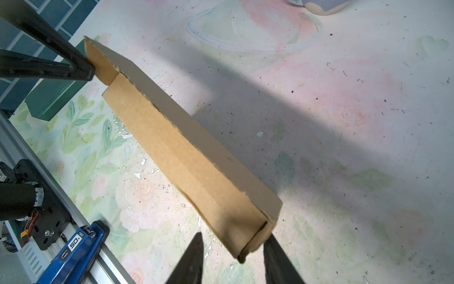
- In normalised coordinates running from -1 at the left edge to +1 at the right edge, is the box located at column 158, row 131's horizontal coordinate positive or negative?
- negative
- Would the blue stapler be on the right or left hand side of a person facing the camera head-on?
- right
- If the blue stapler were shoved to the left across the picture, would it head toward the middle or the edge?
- the edge
